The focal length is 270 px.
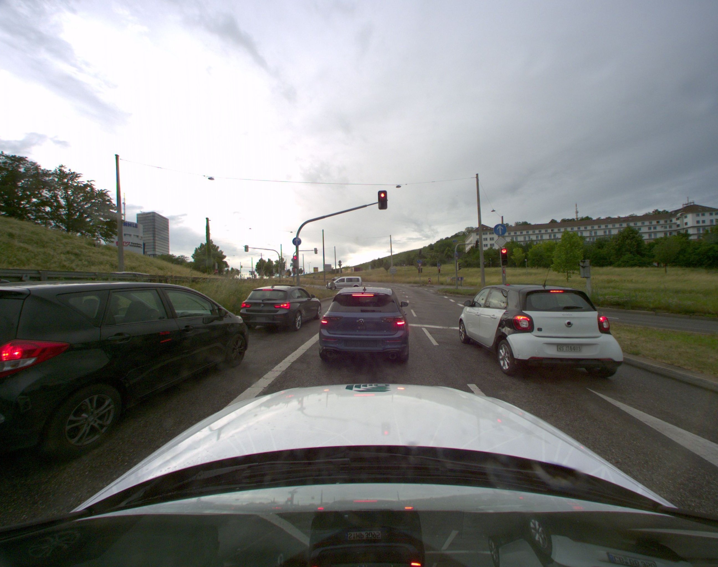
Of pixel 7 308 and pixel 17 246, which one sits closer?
pixel 7 308

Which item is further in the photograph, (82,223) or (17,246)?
(82,223)

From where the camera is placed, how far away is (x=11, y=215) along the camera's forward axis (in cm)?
3255

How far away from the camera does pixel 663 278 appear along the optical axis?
36.4m

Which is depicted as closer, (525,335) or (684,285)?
(525,335)

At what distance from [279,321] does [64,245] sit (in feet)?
106

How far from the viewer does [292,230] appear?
17947 millimetres

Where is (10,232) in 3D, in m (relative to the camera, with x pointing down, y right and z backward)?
(-4.13, -30.03, -22.83)

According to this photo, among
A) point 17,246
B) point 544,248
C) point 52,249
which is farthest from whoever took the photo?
point 544,248

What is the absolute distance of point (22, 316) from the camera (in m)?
2.22

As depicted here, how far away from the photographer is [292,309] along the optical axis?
27.2 ft

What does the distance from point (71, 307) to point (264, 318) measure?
5.63m

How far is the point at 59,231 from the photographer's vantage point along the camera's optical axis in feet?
105

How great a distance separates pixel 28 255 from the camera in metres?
19.4

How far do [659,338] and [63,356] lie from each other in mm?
11476

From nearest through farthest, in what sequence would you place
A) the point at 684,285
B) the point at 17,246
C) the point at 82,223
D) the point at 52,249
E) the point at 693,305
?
the point at 693,305, the point at 17,246, the point at 52,249, the point at 684,285, the point at 82,223

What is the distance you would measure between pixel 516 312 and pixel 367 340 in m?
2.50

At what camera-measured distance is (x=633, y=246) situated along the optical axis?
69.3 meters

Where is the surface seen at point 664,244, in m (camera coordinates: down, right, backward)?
(-5.91, 48.64, -43.51)

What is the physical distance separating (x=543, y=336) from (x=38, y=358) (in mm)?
5832

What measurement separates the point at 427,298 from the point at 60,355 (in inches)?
868

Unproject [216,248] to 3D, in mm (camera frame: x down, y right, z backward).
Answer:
(-8860, -39533, -72111)

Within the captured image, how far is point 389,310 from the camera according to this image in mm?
4930
